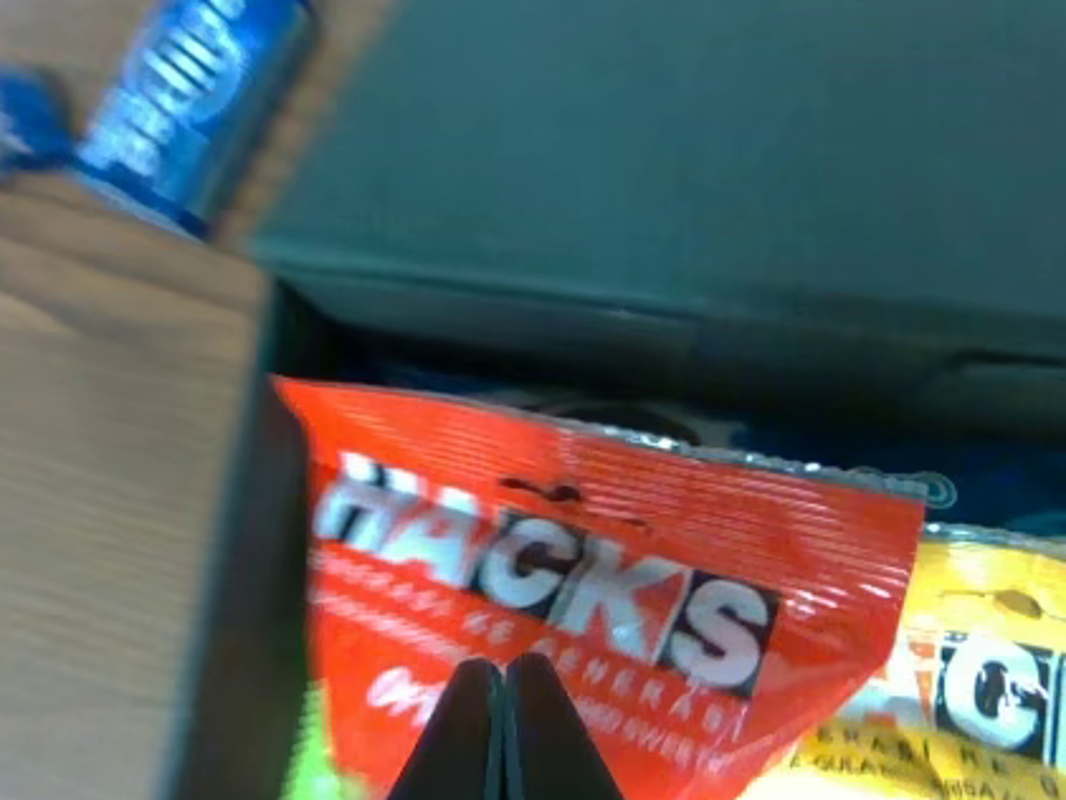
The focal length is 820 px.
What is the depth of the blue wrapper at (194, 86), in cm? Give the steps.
Actual span ≈ 4.3 cm
Endpoints: (129, 52), (264, 123)
Span in pixels = sqrt((264 - 129)^2 + (123 - 52)^2) = 153 px
Distance = focal length * actual span / span in pixels = 820 * 4.3 / 153 = 23.0 cm
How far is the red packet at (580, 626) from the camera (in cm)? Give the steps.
Actual span ≈ 9.9 cm
Endpoints: (313, 576), (865, 680)
Span in pixels = sqrt((865 - 313)^2 + (680 - 576)^2) = 562 px
Distance = focal length * actual span / span in pixels = 820 * 9.9 / 562 = 14.4 cm
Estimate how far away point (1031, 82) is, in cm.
15.3
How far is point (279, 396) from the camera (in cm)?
15.7
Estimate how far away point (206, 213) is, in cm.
23.3
